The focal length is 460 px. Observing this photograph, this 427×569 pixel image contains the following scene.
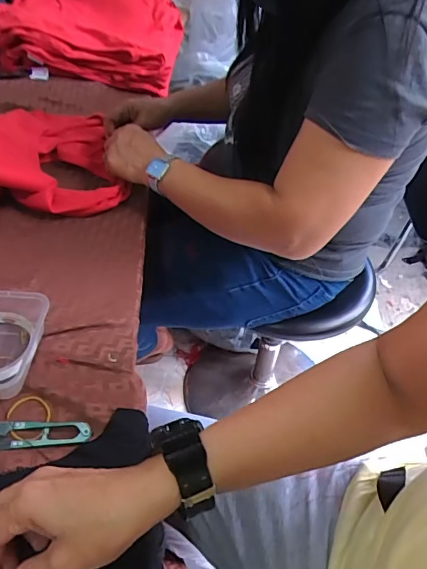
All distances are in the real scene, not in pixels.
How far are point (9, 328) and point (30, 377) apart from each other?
0.242 feet

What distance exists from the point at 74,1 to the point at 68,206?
2.416 ft

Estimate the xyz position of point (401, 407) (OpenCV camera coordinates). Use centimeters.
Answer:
(14.4, 9.5, 35.2)

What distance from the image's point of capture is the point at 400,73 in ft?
1.559

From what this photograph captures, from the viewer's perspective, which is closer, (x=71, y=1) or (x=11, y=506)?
(x=11, y=506)

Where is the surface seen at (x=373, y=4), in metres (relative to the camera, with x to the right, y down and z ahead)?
(0.163, -0.285, 0.474)

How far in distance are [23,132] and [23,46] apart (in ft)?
1.027

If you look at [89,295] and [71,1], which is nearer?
[89,295]

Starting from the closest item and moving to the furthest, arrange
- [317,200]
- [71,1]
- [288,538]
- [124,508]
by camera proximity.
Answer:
[124,508], [288,538], [317,200], [71,1]

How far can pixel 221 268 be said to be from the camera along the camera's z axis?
0.714m

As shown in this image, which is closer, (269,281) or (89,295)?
(89,295)

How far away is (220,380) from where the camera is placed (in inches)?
46.84

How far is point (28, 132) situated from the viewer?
72.0 centimetres

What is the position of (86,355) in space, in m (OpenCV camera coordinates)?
(-0.134, 0.076, 0.475)

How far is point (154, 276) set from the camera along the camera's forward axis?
28.67 inches

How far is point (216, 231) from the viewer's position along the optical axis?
2.012ft

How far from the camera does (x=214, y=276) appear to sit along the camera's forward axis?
0.715 meters

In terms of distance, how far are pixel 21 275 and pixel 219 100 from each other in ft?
1.581

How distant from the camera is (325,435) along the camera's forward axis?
0.343m

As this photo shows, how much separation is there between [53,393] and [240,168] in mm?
439

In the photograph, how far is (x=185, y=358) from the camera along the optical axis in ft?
4.115

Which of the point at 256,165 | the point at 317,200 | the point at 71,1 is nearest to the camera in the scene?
the point at 317,200

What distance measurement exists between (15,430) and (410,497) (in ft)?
1.107
